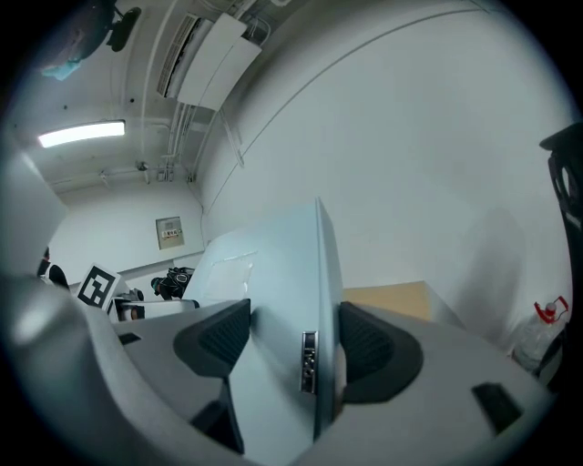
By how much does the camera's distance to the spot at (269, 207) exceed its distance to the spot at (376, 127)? 60.0 cm
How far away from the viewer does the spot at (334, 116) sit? 62.3 cm
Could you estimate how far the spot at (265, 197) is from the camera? 111.8 cm
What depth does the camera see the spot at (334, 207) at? 73.8 cm
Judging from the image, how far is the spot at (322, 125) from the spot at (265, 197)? 68.8 cm
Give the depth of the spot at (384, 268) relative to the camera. 59.8 cm
